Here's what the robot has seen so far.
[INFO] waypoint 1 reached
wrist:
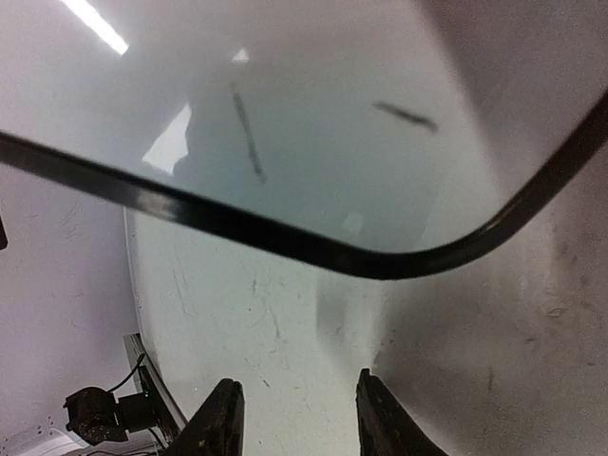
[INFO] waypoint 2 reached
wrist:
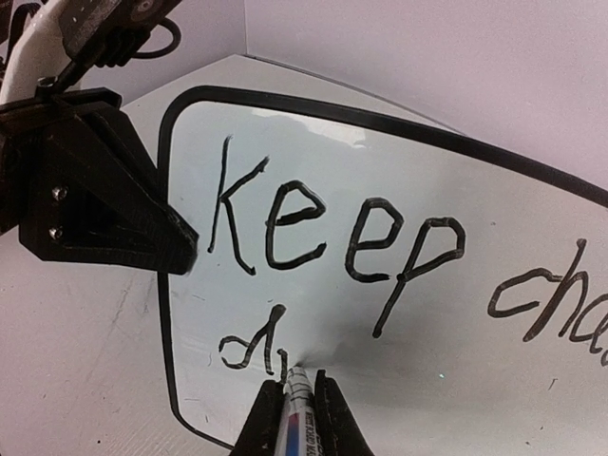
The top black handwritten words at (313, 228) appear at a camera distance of 11 cm.
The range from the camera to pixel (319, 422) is 7 cm.
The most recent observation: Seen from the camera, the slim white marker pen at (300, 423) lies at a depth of 7 cm.
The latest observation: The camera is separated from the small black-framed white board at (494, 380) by 11 cm.
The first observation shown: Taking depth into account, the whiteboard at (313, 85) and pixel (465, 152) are 6 cm apart.
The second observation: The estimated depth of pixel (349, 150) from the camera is 10 cm.
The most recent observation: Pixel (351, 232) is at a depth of 11 cm.
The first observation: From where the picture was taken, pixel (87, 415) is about 37 cm away.
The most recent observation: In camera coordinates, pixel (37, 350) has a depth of 23 cm.
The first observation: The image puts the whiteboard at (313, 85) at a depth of 11 cm.
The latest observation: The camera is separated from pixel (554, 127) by 40 cm.
